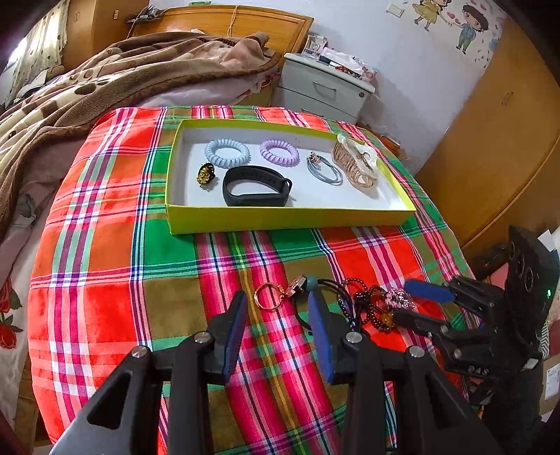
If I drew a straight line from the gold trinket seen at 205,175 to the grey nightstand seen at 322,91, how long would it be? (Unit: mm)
821
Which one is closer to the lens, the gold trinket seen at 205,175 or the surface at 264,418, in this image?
surface at 264,418
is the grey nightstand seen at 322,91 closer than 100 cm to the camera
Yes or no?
yes
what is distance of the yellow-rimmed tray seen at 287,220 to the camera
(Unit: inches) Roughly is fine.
7
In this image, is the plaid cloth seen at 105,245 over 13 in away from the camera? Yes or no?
no
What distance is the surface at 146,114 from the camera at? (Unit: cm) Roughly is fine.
25
